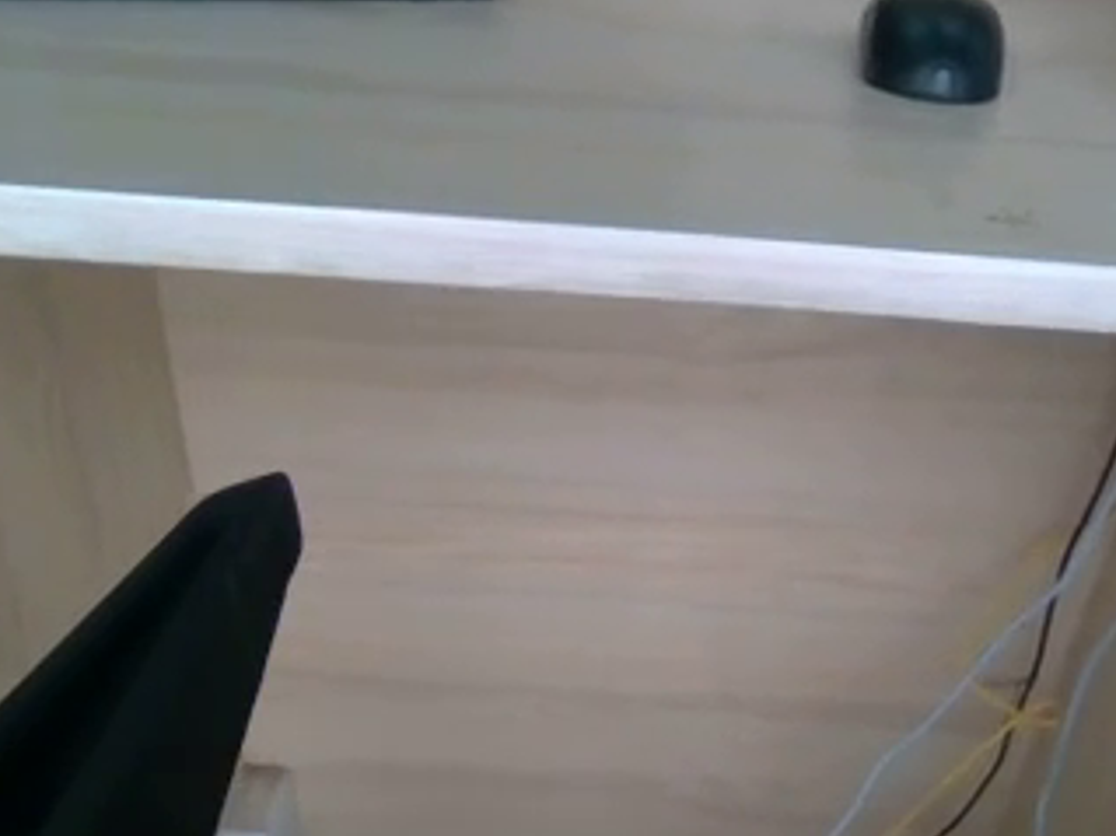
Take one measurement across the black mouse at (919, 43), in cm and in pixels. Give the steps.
Actual span ~ 5.1 cm
Edges: (862, 43), (1002, 43)
Apparent span = 1002 - 862 = 140 px
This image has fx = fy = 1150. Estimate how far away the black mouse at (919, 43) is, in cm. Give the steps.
Distance from the camera = focal length * actual span / apparent span = 1150 * 5.1 / 140 = 41.9 cm
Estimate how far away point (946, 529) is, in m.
0.921
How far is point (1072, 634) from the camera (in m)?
0.956
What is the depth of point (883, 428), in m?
0.861
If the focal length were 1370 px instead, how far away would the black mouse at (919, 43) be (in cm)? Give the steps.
Distance from the camera = focal length * actual span / apparent span = 1370 * 5.1 / 140 = 49.9 cm
